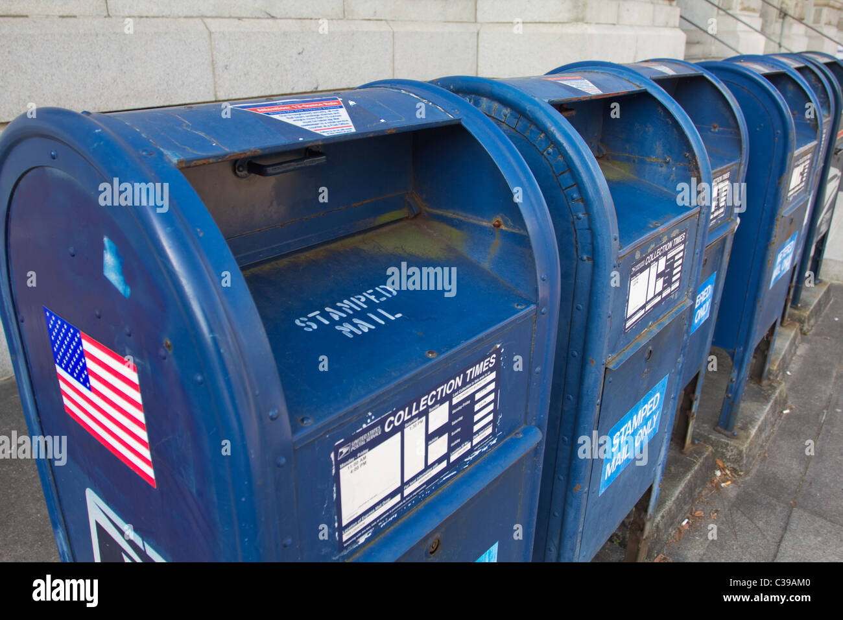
### How much does the american flag sticker @ (x=101, y=394) measure along its longest side? A rough figure will do.
9 inches.

